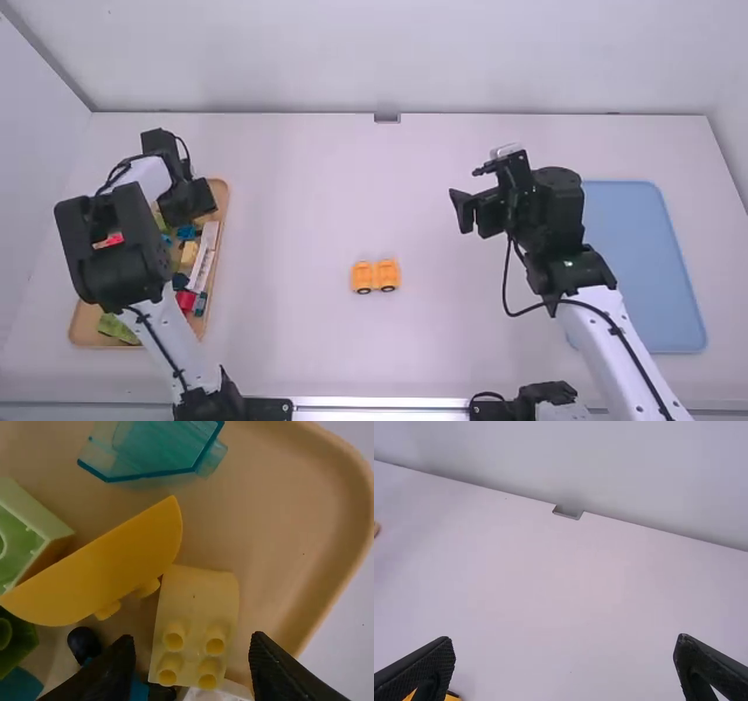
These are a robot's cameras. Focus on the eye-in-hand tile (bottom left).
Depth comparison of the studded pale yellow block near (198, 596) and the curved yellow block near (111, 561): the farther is the studded pale yellow block.
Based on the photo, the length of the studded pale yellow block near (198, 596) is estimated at 2 in.
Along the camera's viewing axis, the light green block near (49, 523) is 3 in out.
